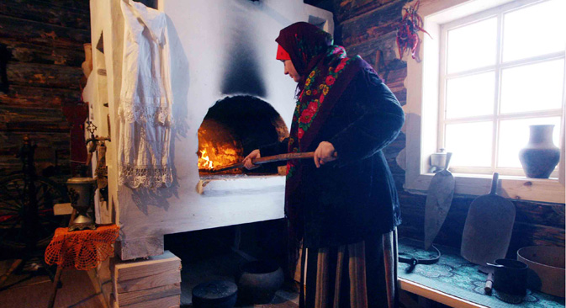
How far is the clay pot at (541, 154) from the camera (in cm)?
179.1
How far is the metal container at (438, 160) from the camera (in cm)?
228.1
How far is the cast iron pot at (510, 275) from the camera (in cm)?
153.0
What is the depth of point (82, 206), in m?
1.98
